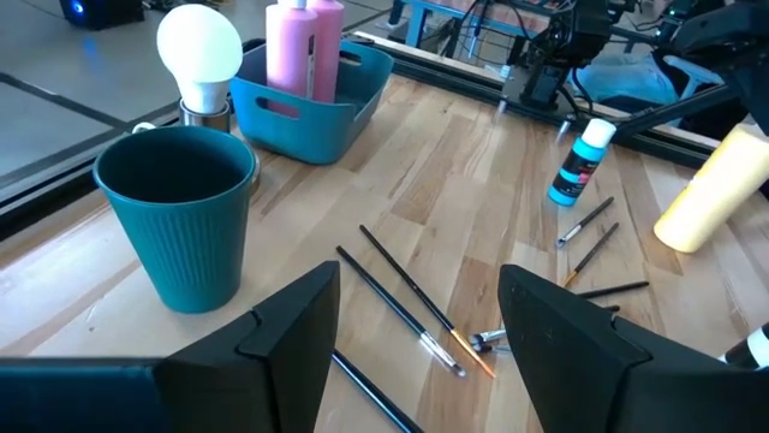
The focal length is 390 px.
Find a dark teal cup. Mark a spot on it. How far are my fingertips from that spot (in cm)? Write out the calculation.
Where the fingertips would meet: pixel (422, 287), depth ≈ 11.0 cm
Dark teal cup: pixel (174, 172), depth ≈ 25.4 cm
Ahead = object depth − fingertip depth = 25.4 − 11.0 = 14.4 cm
Right of the fingertips ≈ -15.0 cm
Down from the fingertips ≈ -5.0 cm
Total distance = √(ahead² + right² + down²) = √(14.4² + (-15.0)² + (-5.0)²) = 21.4 cm
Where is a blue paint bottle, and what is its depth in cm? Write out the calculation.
Pixel: (589, 150)
Edges: (558, 204), (604, 121)
Size in pixels = √((604 − 558)² + (204 − 121)²) = 95 px
Real size ≈ 10.2 cm
Depth = focal length × real size ÷ size in pixels = 390 × 10.2 ÷ 95 = 41.9 cm
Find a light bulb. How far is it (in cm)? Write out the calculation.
Pixel: (198, 37)
Edges: (171, 72), (239, 39)
Size in pixels = √((239 − 171)² + (72 − 39)²) = 76 px
Real size ≈ 5.6 cm
Depth = focal length × real size ÷ size in pixels = 390 × 5.6 ÷ 76 = 28.7 cm
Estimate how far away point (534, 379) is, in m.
0.087
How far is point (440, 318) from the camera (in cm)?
29.6
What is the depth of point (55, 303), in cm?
25.0
